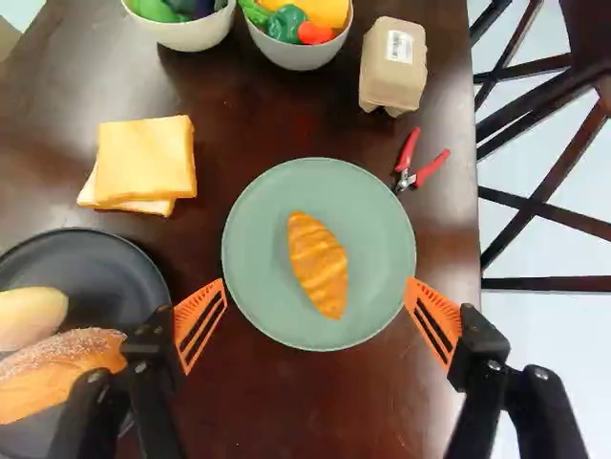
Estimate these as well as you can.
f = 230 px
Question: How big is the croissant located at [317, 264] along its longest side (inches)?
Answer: It comes to about 4.8 inches.

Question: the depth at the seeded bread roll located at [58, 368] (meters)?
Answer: Approximately 0.204 meters.

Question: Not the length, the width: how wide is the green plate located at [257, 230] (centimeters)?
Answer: I'd put it at 25.9 centimeters.

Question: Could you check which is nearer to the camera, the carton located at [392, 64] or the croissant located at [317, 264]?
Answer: I'd say the croissant.

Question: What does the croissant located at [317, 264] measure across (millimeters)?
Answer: Just about 67 millimeters.

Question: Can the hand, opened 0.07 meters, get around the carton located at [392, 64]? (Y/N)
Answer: N

